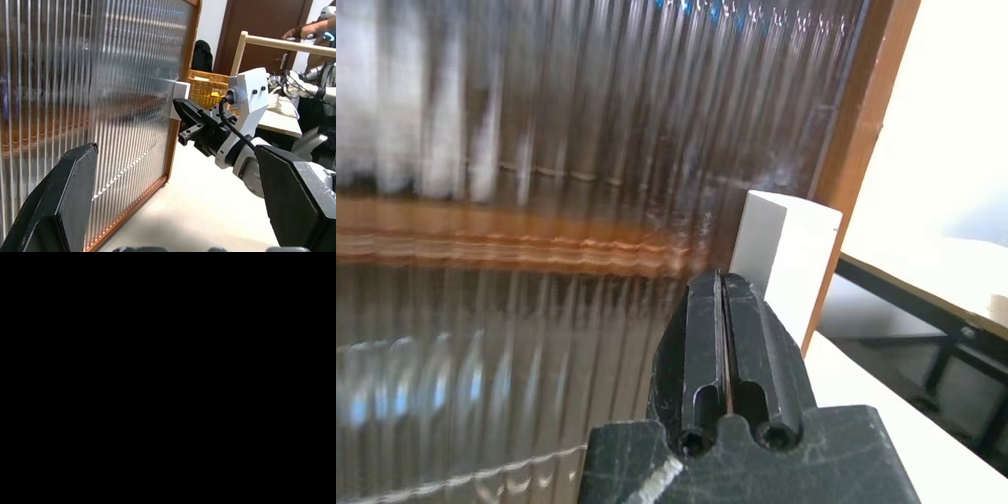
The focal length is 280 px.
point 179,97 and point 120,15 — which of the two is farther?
point 179,97

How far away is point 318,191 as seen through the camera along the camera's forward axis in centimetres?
7.6

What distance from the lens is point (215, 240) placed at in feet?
1.244

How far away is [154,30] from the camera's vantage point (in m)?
0.300

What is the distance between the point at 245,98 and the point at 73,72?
0.649 feet

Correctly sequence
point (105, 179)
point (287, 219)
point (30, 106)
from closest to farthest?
point (287, 219) → point (30, 106) → point (105, 179)

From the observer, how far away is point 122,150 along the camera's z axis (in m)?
0.308

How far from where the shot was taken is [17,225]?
6.4cm

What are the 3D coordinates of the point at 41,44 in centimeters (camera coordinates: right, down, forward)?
(-8.0, -5.1, 17.6)

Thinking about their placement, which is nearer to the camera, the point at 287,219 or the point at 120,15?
the point at 287,219

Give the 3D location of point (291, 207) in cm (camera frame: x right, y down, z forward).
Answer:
(3.6, 2.4, 8.2)

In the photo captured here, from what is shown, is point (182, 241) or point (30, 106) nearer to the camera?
point (30, 106)

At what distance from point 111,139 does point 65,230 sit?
8.50 inches

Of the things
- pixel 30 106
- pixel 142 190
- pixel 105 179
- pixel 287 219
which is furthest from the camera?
pixel 142 190

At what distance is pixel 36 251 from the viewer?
6.3cm

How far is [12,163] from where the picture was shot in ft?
0.588

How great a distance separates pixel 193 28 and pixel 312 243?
356 millimetres

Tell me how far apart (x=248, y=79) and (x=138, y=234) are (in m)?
0.238

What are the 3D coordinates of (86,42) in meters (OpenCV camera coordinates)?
(-0.062, -0.063, 0.213)

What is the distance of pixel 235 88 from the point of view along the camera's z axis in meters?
0.336

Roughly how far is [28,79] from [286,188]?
16.0 cm

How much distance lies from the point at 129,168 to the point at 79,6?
0.195 meters

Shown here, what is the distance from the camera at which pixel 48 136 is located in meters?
0.203
